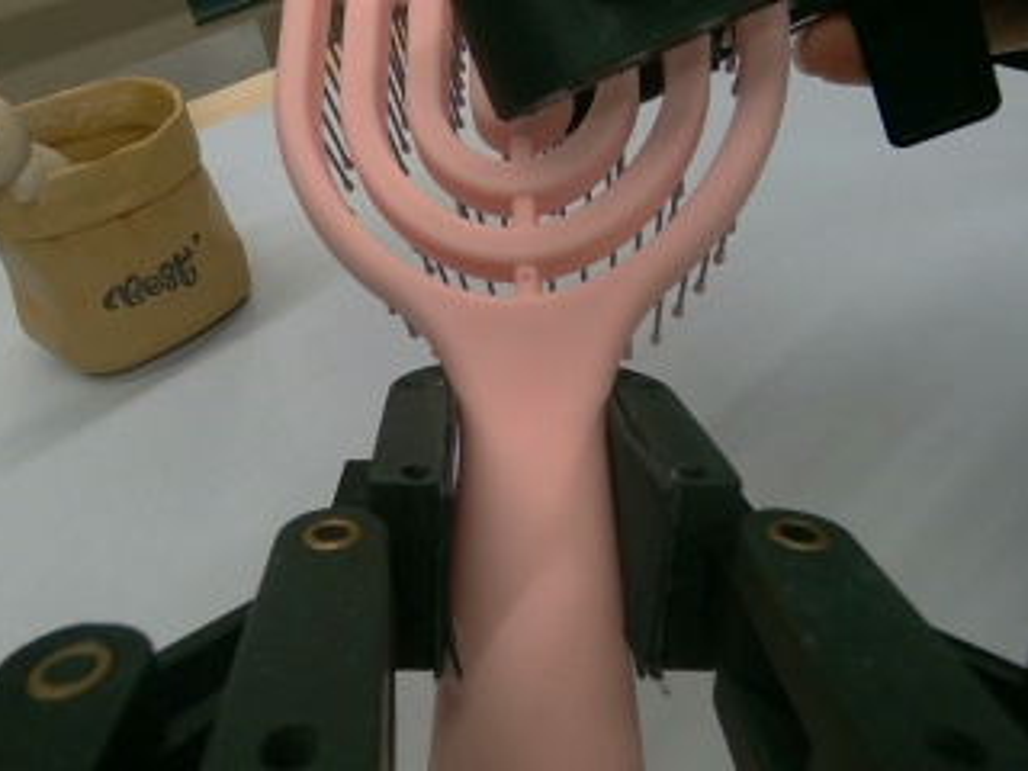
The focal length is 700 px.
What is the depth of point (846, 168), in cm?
30.1
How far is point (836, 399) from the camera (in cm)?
21.5
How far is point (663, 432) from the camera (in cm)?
8.0
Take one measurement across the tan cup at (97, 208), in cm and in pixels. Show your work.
Actual size ≈ 10.0 cm
Edges: (52, 97), (158, 355)
Apparent size = √((158 − 52)² + (355 − 97)²) = 279 px
